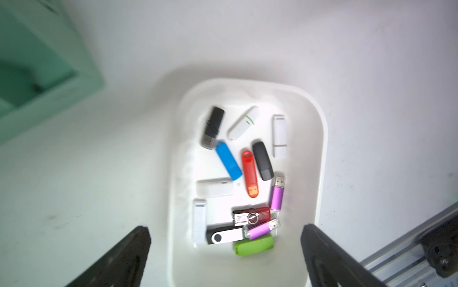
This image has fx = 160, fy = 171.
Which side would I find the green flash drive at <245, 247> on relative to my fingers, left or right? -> right
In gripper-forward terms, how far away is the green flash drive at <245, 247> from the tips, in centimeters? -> 8.4
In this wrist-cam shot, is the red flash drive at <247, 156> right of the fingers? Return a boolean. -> True
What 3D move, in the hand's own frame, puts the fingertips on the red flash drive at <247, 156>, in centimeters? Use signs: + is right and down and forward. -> [2.9, 3.5, 13.8]
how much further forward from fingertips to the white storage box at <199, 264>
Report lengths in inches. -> 3.1
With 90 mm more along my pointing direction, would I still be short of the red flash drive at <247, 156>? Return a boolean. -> True
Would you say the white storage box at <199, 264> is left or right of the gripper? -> left
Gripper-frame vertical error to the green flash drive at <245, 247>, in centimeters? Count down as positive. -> 15.1
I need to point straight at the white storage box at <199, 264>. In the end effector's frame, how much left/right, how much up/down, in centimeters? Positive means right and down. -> [-4.3, 18.2]
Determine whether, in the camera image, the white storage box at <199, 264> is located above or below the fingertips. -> Below
